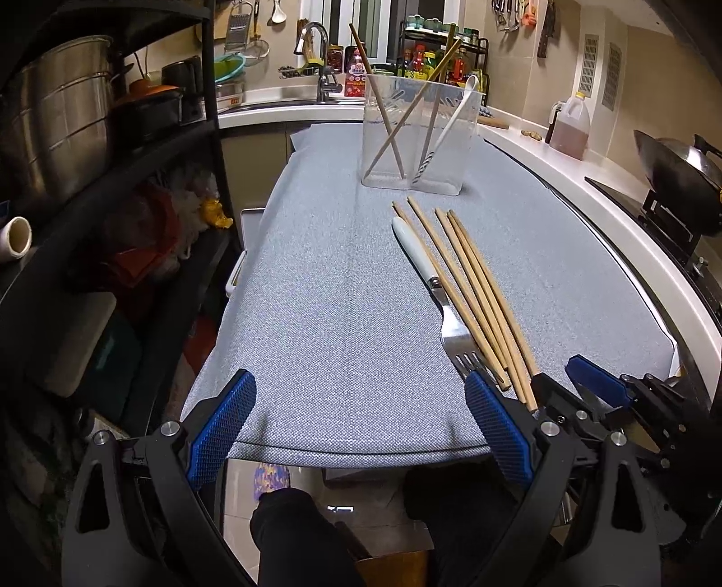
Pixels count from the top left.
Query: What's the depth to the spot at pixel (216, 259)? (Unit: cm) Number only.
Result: 76.3
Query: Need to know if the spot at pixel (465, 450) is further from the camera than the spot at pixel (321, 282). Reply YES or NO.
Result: NO
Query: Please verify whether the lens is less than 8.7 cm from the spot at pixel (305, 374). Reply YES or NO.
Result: NO
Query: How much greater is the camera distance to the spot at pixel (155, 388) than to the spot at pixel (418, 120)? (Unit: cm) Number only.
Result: 14.3
